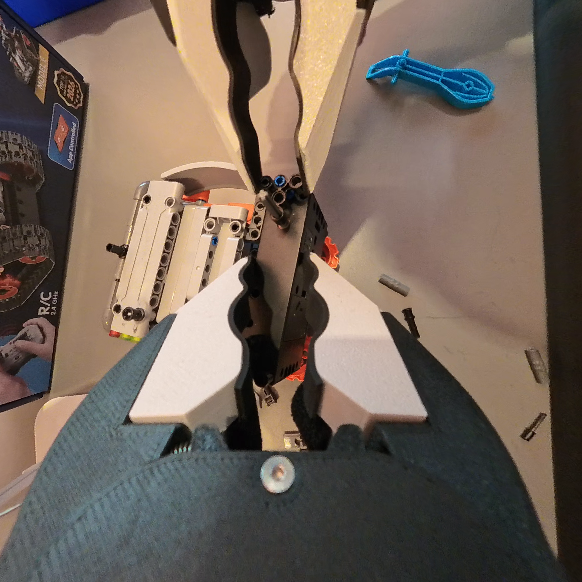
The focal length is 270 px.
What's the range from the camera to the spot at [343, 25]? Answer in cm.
8.8 centimetres.
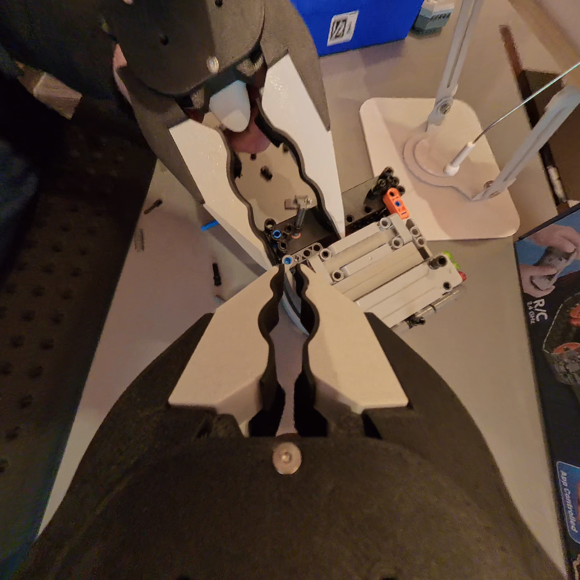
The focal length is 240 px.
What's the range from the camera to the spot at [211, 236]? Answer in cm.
26.7 centimetres.
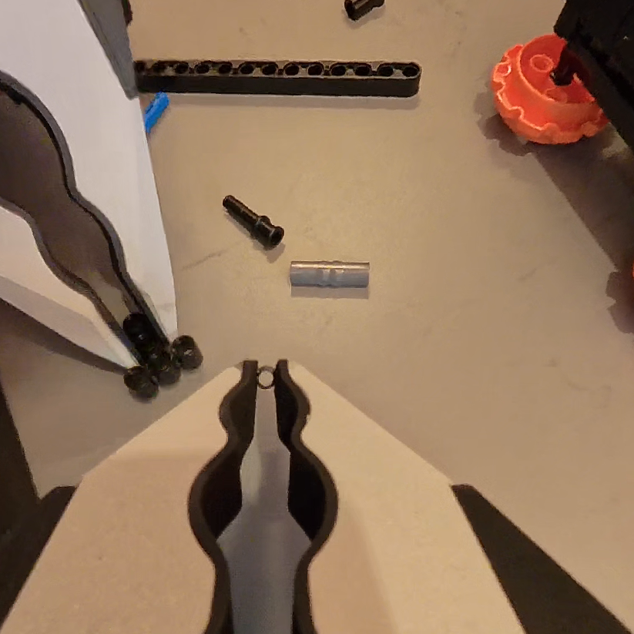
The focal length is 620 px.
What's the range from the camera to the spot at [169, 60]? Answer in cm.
24.2 centimetres.
